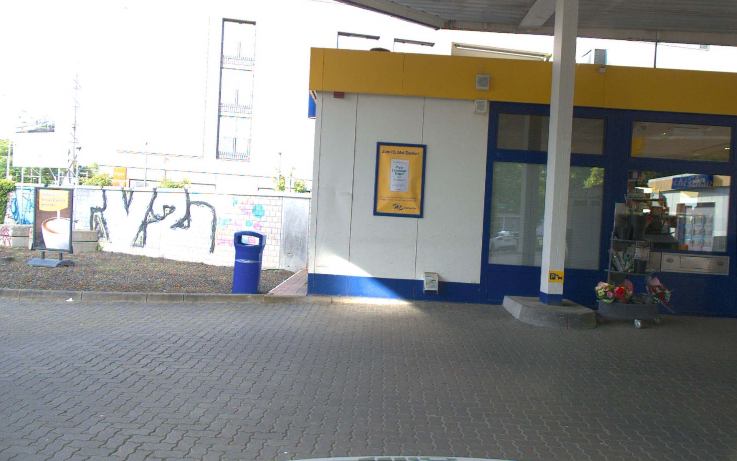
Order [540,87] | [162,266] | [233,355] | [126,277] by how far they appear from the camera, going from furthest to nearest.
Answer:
[162,266] → [126,277] → [540,87] → [233,355]

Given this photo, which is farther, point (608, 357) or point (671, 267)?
point (671, 267)

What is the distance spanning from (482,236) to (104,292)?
19.3 ft

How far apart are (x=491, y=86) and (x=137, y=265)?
31.1 ft

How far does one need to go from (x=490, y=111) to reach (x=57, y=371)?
654 centimetres

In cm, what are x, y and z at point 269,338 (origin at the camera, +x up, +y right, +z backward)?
(-120, -119, -703)

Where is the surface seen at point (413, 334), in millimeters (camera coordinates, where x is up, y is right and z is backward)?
(-1205, 454, -7270)

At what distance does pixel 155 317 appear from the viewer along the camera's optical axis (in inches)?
322

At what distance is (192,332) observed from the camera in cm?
732

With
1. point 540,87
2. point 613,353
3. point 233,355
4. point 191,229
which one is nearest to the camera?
point 233,355

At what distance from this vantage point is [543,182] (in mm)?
9287

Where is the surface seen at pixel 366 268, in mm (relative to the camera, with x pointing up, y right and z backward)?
(-589, -124, -9247)

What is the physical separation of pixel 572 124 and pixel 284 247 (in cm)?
768

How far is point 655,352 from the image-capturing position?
270 inches

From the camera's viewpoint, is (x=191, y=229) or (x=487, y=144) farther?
(x=191, y=229)

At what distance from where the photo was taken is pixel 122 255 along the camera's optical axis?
57.1 feet

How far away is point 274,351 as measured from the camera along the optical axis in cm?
638

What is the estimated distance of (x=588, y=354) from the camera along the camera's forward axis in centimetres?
660

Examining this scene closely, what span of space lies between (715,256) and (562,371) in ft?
15.4

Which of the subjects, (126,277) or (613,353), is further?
(126,277)

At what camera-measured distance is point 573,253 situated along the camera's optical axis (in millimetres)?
9342

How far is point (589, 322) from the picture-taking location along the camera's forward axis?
7.84m

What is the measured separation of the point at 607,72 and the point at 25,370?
27.0 ft
